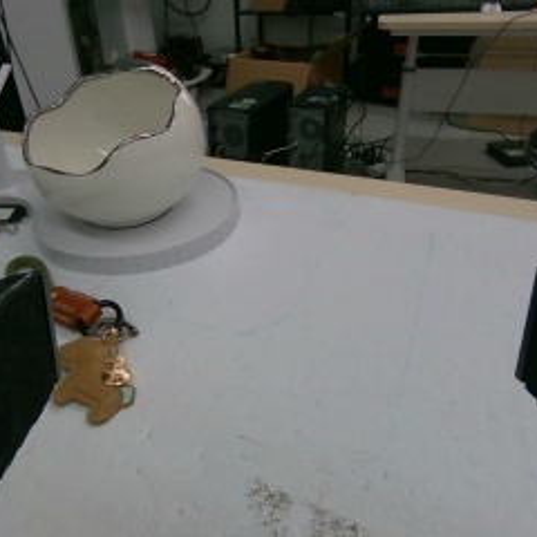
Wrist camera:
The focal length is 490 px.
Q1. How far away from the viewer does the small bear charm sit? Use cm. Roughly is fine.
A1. About 25cm.

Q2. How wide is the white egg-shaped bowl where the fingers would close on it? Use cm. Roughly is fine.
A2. About 12cm.

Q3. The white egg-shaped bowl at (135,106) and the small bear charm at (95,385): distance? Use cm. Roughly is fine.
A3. About 23cm.

